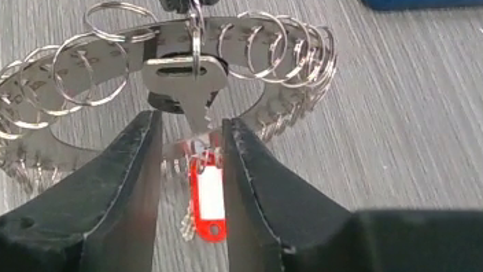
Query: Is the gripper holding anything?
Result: Its fingers are on either side of a hanging item, but it isn't clear whether they are gripping it.
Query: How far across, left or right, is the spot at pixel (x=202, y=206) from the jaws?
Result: Approximately 0.5 centimetres to the right.
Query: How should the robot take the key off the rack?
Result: Grip it firmly and lift its ring clear of the hook.
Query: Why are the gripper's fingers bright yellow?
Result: They aren't yellow; they're black.
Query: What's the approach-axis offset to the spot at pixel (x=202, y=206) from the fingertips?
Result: Estimated 4.7 centimetres.
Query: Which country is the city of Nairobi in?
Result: Kenya
